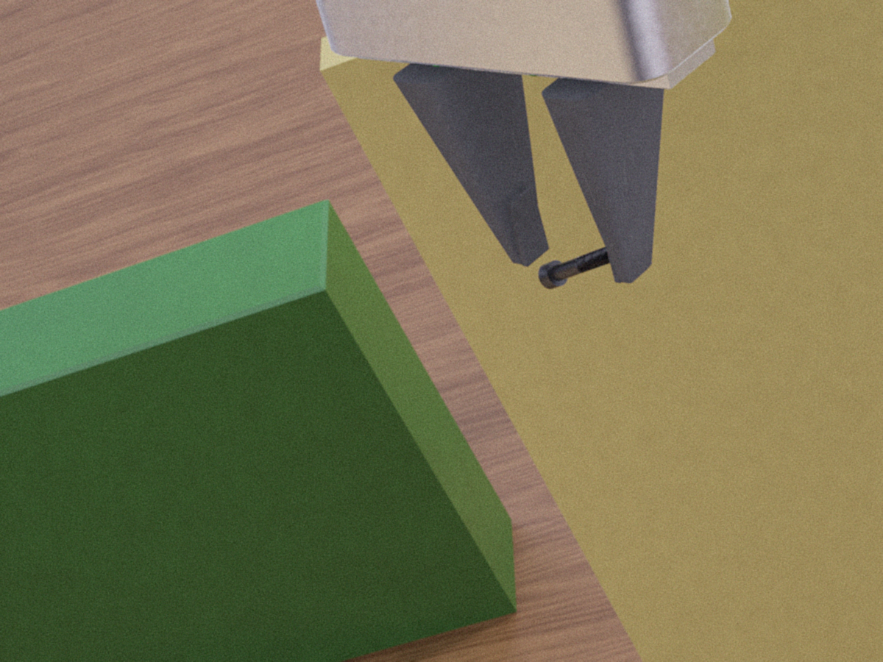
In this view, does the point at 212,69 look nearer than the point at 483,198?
No

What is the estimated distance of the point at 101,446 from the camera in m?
1.99

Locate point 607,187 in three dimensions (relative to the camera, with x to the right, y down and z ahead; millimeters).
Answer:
(44, -38, 554)

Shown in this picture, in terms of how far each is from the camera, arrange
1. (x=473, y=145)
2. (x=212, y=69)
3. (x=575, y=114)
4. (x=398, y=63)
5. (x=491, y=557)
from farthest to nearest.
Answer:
1. (x=212, y=69)
2. (x=491, y=557)
3. (x=398, y=63)
4. (x=473, y=145)
5. (x=575, y=114)

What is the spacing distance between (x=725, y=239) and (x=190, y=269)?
1.23 metres

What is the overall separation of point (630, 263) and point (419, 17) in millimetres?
89

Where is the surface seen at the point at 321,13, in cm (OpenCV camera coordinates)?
(-3.3, -8.8, 57.9)

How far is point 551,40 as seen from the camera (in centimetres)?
52.6

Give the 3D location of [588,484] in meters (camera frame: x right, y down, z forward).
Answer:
(0.061, 0.063, 0.868)

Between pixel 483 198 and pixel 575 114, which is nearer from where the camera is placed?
pixel 575 114

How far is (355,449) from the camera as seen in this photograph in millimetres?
1995

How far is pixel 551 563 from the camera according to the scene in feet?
7.19

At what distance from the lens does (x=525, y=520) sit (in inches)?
88.54

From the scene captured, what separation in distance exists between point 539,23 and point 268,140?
8.123 ft

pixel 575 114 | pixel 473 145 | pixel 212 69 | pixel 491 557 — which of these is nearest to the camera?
pixel 575 114

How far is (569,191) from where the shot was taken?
766 millimetres

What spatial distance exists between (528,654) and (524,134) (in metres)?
1.57

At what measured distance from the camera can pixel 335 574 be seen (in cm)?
211.3

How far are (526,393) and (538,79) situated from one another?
15.1cm

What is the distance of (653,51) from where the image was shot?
0.51 m

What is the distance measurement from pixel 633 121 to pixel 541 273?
6.9 centimetres

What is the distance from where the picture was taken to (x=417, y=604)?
7.037 feet
